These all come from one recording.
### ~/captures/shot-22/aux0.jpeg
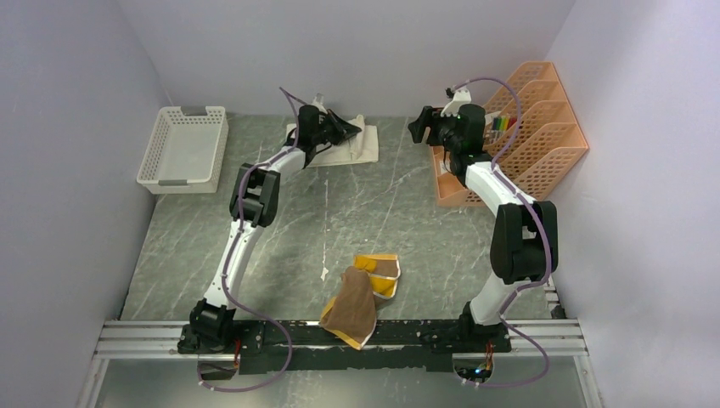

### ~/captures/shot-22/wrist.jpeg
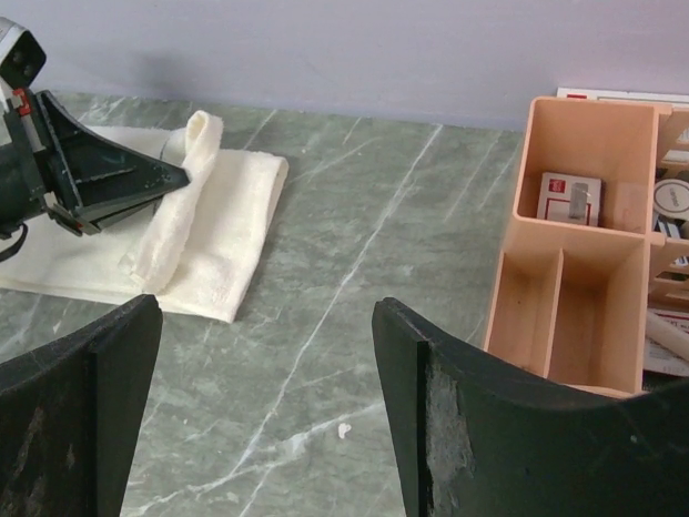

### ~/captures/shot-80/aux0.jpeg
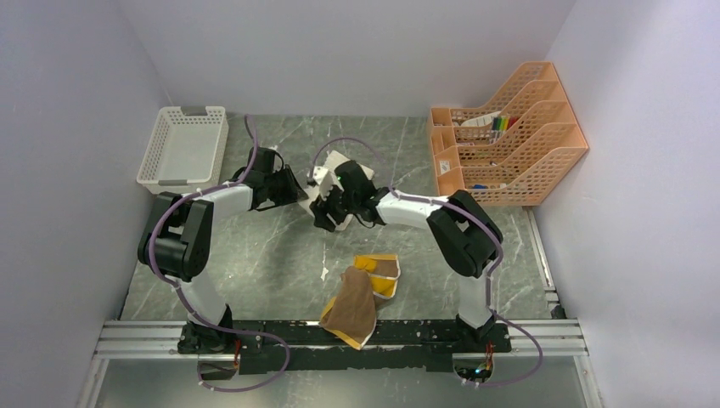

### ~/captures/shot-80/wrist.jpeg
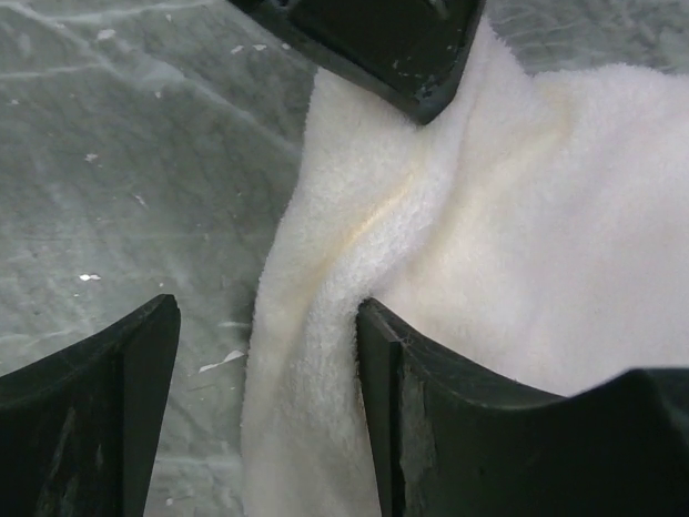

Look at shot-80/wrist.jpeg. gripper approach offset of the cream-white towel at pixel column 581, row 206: 3 centimetres
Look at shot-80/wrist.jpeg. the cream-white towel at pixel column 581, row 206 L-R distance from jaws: Right: 11 centimetres
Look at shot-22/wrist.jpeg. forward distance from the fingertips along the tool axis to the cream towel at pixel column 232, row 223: 19 centimetres
